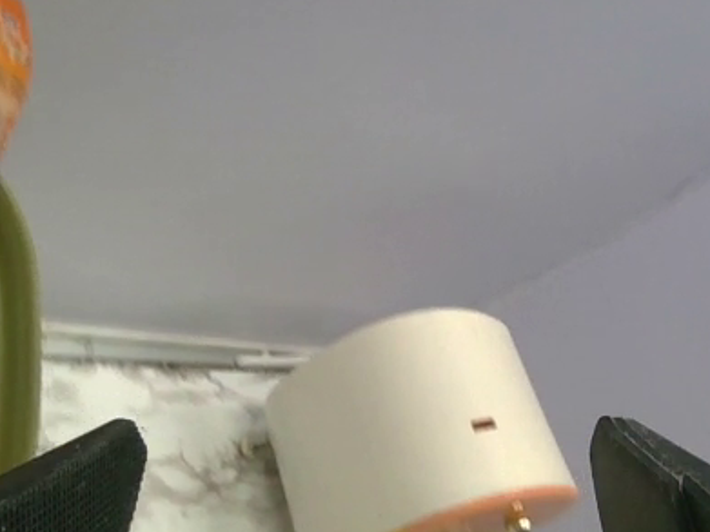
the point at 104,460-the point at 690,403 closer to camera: the point at 104,460
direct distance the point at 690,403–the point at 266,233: 52.1 centimeters
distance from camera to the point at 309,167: 59.5 centimeters
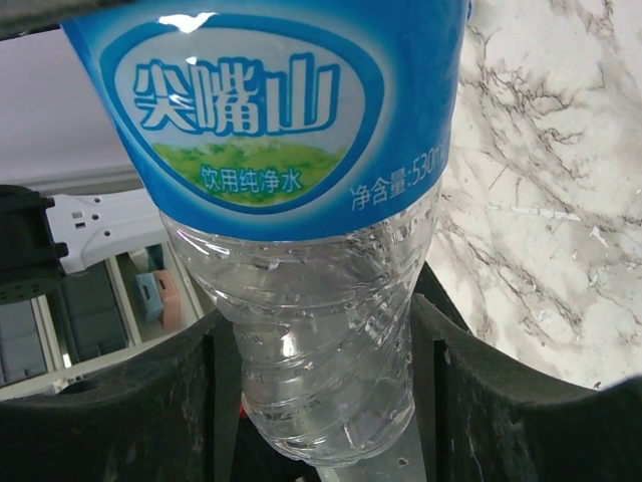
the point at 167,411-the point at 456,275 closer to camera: the point at 167,411
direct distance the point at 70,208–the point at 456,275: 38.3 centimeters
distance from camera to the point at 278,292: 11.1 centimeters
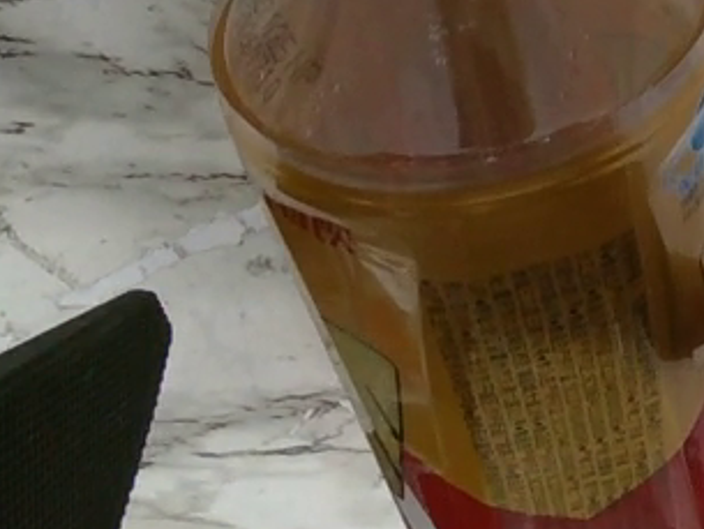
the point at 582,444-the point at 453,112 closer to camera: the point at 453,112
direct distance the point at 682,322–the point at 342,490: 16.7 centimeters
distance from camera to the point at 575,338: 12.5 centimeters
